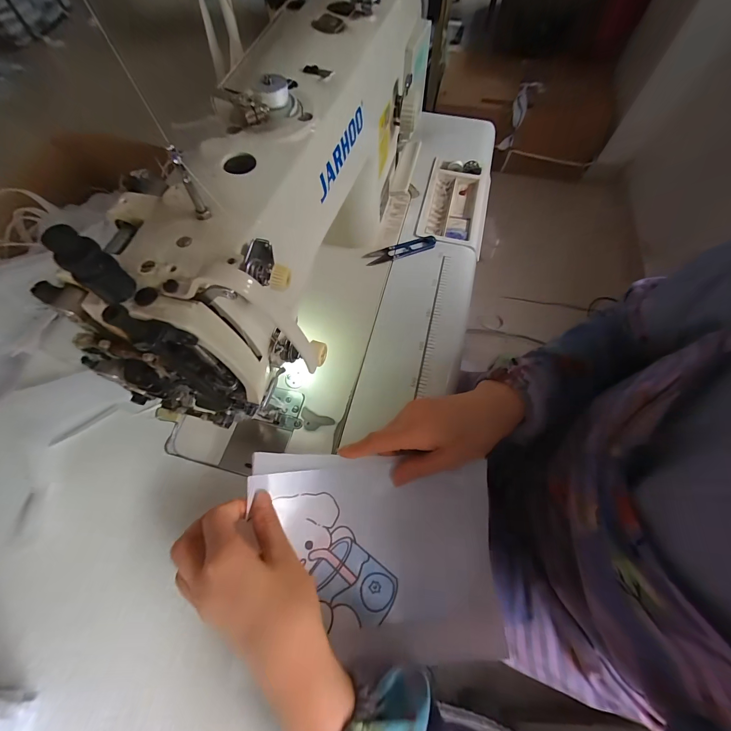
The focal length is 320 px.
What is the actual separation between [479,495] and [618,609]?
0.405 ft

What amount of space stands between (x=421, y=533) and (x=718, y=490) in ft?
0.707

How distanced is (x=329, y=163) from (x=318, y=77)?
66 mm

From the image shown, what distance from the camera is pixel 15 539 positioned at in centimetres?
30.4

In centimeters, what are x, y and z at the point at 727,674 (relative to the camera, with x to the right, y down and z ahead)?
(19.8, 16.9, 17.7)

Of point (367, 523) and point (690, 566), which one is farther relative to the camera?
point (367, 523)

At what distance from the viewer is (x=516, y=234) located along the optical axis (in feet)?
5.933

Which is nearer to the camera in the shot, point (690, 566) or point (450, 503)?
point (690, 566)

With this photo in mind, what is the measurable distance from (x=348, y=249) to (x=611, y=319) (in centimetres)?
33.3

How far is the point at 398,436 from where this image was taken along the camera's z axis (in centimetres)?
29.2

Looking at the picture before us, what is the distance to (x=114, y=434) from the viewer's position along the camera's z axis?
1.145ft

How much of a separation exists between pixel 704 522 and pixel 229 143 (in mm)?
380

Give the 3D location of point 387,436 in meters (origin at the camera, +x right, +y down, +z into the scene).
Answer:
(0.021, 0.065, 0.299)

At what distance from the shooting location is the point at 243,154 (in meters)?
0.213

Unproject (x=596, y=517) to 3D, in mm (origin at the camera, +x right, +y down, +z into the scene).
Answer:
(192, 127, 268)

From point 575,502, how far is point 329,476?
235mm

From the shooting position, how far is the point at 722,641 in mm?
179

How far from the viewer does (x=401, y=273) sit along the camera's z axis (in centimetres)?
45.7

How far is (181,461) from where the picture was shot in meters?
0.345

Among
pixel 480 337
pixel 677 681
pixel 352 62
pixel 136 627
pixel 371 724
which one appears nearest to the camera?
pixel 371 724

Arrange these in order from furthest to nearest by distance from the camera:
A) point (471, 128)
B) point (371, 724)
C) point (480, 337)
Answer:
point (480, 337) > point (471, 128) > point (371, 724)

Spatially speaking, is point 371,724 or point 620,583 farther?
point 620,583

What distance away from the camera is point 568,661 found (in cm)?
39.5
